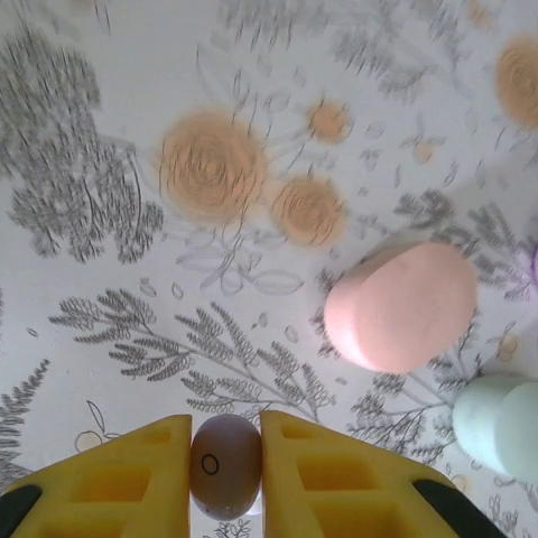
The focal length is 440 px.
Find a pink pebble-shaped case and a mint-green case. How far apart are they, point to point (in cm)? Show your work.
Pink pebble-shaped case: at (401, 306), depth ~ 15.4 cm
Mint-green case: at (519, 426), depth ~ 17.0 cm
Difference in the image plane ~ 7.3 cm
Depth difference = 17.0 - 15.4 = 1.6 cm
Straight-line distance = sqrt(difference in the image plane**2 + depth difference**2) = sqrt(7.3**2 + 1.6**2) = 7.5 cm
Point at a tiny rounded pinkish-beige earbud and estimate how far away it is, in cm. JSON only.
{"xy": [226, 464], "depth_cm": 8.3}
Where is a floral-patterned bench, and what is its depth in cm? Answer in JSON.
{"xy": [27, 281], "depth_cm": 14.0}
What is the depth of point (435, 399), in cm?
19.0
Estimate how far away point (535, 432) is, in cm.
17.2
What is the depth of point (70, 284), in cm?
14.4
